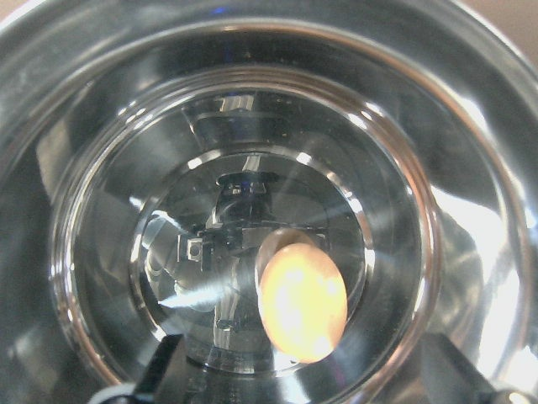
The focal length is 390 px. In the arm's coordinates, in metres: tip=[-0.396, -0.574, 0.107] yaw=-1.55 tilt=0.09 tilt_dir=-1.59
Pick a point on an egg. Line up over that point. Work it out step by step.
Egg: at (301, 299)
Going straight down, the gripper lands at: (300, 340)
Error right in the picture ≈ 0.000 m
Error up in the picture ≈ 0.017 m
Picture right, in the arm's axes = (cos(yaw), sin(yaw)) = (cos(-1.55), sin(-1.55)) = (0.021, -1.000)
Picture up, in the arm's axes = (-sin(yaw), cos(yaw)) = (1.000, 0.021)
Move = error right × picture right + error up × picture up = 0.000 × (0.021, -1.000) + 0.017 × (1.000, 0.021) = (0.017, 0.000) m
Target = tip + move = (-0.396, -0.574) + (0.017, 0.000) = (-0.379, -0.574) m
Distance to move = √(0.017² + 0.000²) = 0.017 m
Lined up to begin with (within 0.02 m)? 0.017 < 0.02, so yes
